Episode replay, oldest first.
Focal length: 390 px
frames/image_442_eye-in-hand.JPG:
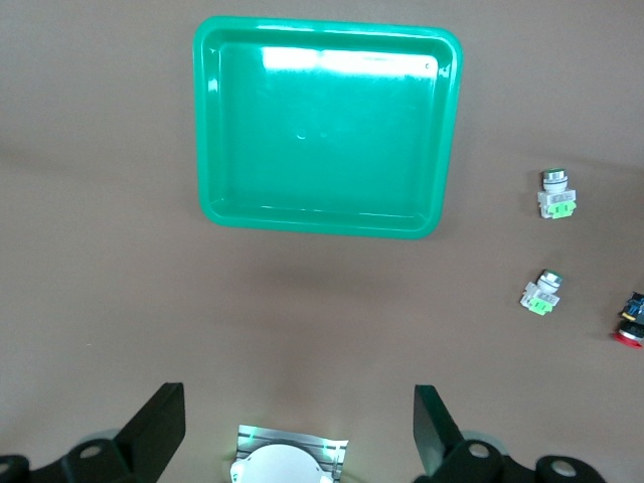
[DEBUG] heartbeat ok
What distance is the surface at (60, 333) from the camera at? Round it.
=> 26 inches
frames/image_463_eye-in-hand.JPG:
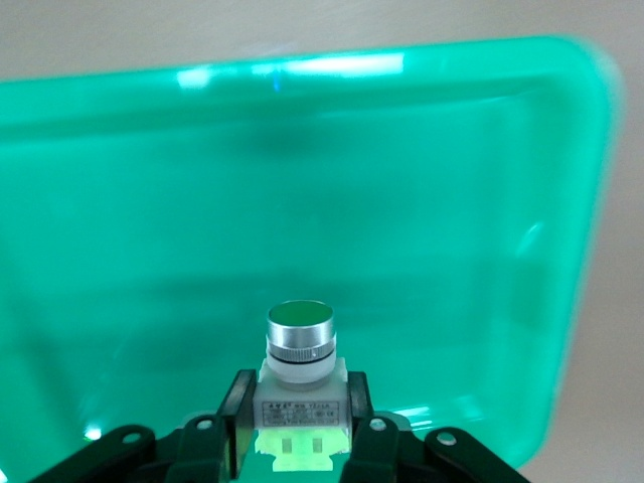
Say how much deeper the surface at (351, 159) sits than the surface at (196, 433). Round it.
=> 3 inches
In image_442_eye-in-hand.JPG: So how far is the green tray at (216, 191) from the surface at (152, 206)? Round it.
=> 4 inches
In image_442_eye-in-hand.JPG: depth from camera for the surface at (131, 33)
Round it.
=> 20 inches
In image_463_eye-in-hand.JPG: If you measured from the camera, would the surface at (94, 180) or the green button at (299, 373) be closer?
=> The green button at (299, 373)
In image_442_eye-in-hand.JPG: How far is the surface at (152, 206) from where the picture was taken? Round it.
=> 23 inches
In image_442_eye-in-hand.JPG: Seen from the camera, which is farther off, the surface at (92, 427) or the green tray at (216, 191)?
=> The surface at (92, 427)
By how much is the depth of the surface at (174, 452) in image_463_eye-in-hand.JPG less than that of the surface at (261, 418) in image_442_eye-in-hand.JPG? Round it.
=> 23 inches
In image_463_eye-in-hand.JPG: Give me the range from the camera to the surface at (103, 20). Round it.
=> 6 inches
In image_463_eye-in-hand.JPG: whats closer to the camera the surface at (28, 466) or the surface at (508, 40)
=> The surface at (508, 40)
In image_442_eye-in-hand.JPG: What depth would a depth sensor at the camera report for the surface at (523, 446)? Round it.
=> 27 inches
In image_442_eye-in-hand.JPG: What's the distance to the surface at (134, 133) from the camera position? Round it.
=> 21 inches
